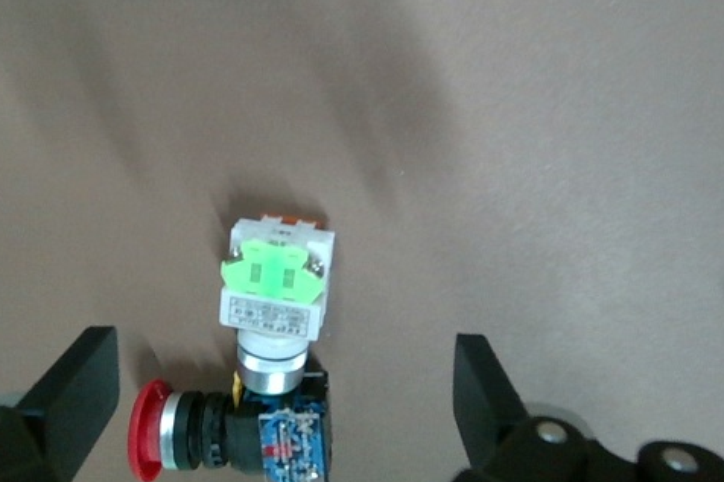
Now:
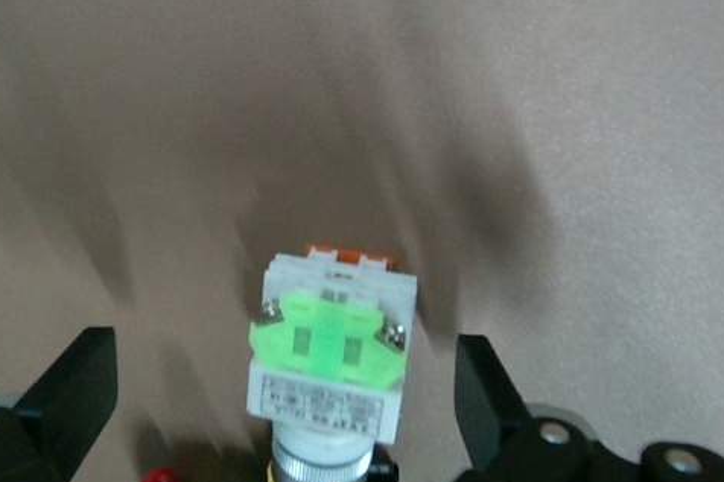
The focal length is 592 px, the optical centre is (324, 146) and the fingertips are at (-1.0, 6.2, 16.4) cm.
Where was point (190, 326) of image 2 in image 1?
[179, 273]
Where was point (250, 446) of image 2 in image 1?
[221, 362]
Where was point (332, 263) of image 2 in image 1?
[277, 224]
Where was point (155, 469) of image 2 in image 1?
[151, 380]
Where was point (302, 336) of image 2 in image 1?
[255, 269]
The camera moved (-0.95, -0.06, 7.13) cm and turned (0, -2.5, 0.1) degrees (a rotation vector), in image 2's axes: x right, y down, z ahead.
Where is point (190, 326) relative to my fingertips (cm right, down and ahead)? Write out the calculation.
Same point in image 1: (179, 273)
Lens distortion: small
With the camera's turn undone = (179, 273) rotated by (0, 2.5, -0.1) degrees = (206, 272)
Parallax in y = 272 - 326 = -54 px
Pixels from centre = 272 - 146 = 126 px
Depth = (focal length · move down - pixels from centre · move ahead) / parallax = (592 · (-0.06) - 126 · 7.13) / (-54) = (-35.52 - 898.38) / (-54) = -933.9 / (-54) = 17.3 cm
Right of the camera = (x - centre x) · depth / focal length = (190 - 324) · 17.3 / 592 = -3.9 cm
Down from the camera = (y - centre y) · depth / focal length = (326 - 146) · 17.3 / 592 = 5.3 cm
Offset = (right, down, depth) - fingertips = (-3.9, 5.3, 17.3) - (-1.0, 6.2, 16.4) = (-2.9, -0.9, 0.9) cm
Between the fingers? maybe
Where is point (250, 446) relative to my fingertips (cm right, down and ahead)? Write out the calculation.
Same point in image 1: (221, 362)
Lens distortion: small
With the camera's turn undone = (221, 362) rotated by (0, 2.5, -0.1) degrees = (248, 361)
Parallax in y = 361 - 446 = -85 px
Pixels from centre = 361 - 146 = 215 px
Depth = (focal length · move down - pixels from centre · move ahead) / parallax = (592 · (-0.06) - 215 · 7.13) / (-85) = (-35.52 - 1532.95) / (-85) = -1568.47 / (-85) = 18.5 cm
Right of the camera = (x - centre x) · depth / focal length = (250 - 324) · 18.5 / 592 = -2.3 cm
Down from the camera = (y - centre y) · depth / focal length = (446 - 146) · 18.5 / 592 = 9.4 cm
Offset = (right, down, depth) - fingertips = (-2.3, 9.4, 18.5) - (-1.0, 6.2, 16.4) = (-1.3, 3.2, 2.1) cm
Between the fingers? no
